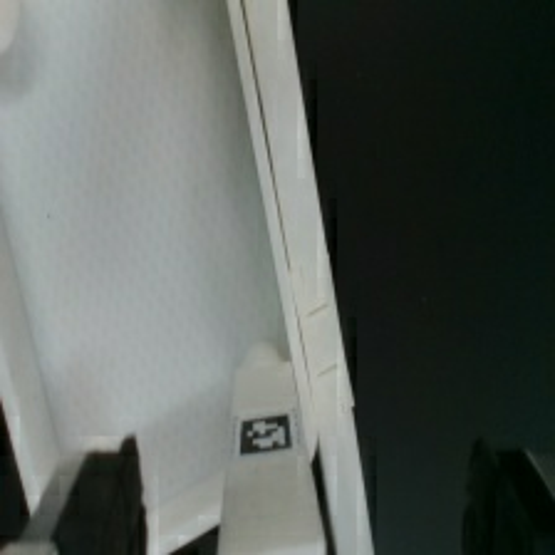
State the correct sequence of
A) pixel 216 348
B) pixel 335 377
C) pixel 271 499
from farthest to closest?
pixel 216 348 → pixel 335 377 → pixel 271 499

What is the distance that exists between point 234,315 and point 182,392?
40mm

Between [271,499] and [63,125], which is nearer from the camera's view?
[271,499]

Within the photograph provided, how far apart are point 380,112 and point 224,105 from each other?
91 mm

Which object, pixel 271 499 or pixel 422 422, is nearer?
pixel 271 499

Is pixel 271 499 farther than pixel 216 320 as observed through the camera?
No

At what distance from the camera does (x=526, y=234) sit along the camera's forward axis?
0.243 metres

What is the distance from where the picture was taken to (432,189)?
0.236m

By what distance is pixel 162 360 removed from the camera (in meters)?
0.231

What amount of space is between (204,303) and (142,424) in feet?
0.181

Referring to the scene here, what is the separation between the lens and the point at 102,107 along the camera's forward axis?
8.53 inches

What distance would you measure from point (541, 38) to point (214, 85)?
0.194 m

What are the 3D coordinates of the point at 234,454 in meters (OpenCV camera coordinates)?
(-0.018, 0.039, 0.149)

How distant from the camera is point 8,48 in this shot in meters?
0.210

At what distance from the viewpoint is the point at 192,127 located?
0.221m

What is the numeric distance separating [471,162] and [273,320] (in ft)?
0.429

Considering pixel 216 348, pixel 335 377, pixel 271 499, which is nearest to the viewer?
pixel 271 499

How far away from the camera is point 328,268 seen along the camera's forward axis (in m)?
0.207

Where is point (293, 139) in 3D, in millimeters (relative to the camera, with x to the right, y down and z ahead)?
(6, -38, 200)

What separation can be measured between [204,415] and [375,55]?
15.6 cm

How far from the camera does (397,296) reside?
0.241m

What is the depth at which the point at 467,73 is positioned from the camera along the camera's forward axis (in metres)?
0.232

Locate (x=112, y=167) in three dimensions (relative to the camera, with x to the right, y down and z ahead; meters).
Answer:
(-0.094, -0.033, 0.220)
